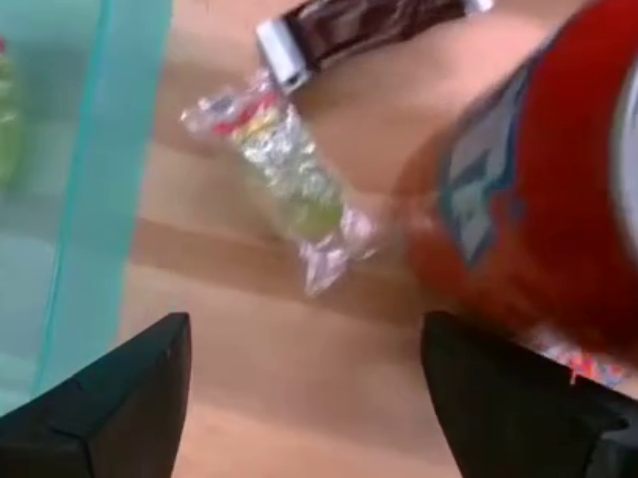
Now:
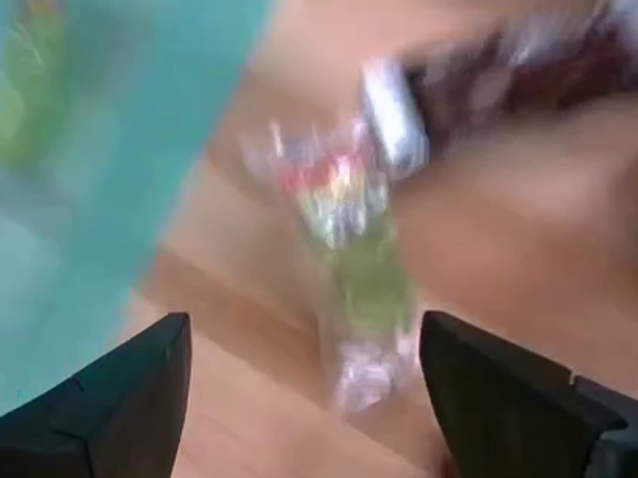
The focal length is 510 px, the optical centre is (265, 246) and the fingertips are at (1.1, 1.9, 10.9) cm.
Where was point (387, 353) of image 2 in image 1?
[338, 241]
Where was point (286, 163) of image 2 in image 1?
[218, 124]
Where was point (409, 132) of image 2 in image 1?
[295, 63]
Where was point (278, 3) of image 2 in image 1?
[176, 7]
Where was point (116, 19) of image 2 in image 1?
[56, 53]
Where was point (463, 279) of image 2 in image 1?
[374, 166]
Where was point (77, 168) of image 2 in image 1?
[54, 178]
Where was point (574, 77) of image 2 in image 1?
[407, 12]
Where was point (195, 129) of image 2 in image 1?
[140, 120]
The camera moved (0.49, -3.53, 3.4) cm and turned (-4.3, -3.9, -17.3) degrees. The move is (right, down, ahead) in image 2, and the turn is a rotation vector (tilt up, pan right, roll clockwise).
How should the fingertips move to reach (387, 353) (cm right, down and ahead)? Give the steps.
Same point in image 1: (338, 241)
Lens distortion: small
Corrected for the turn = (338, 241) rotated by (4.3, 3.9, 17.3) degrees = (377, 230)
Parallax in y = 230 − 353 = -123 px
Pixels from centre = 230 − 246 = -16 px
Depth = (focal length × move down − pixels from centre × move ahead) / parallax = (510 × (-3.53) − (-16) × 3.4) / (-123) = (-1800.3 − (-54.4)) / (-123) = -1745.9 / (-123) = 14.2 cm
Right of the camera = (x − centre x) × depth / focal length = (387 − 265) × 14.2 / 510 = 3.4 cm
Down from the camera = (y − centre y) × depth / focal length = (353 − 246) × 14.2 / 510 = 3.0 cm
Offset = (right, down, depth) − fingertips = (3.4, 3.0, 14.2) − (1.1, 1.9, 10.9) = (2.3, 1.1, 3.3) cm
Is that point where the fingertips would close? no
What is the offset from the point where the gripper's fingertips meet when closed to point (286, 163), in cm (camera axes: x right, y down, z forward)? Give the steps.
Same point in image 1: (218, 124)
Lens distortion: small
Corrected for the turn = (218, 124) rotated by (4.3, 3.9, 17.3) degrees = (297, 80)
Parallax in y = 80 − 163 = -83 px
Pixels from centre = 80 − 246 = -166 px
Depth = (focal length × move down − pixels from centre × move ahead) / parallax = (510 × (-3.53) − (-166) × 3.4) / (-83) = (-1800.3 − (-564.4)) / (-83) = -1235.9 / (-83) = 14.9 cm
Right of the camera = (x − centre x) × depth / focal length = (286 − 265) × 14.9 / 510 = 0.6 cm
Down from the camera = (y − centre y) × depth / focal length = (163 − 246) × 14.9 / 510 = -2.4 cm
Offset = (right, down, depth) − fingertips = (0.6, -2.4, 14.9) − (1.1, 1.9, 10.9) = (-0.5, -4.3, 4.0) cm
Is that point where the fingertips would close? no
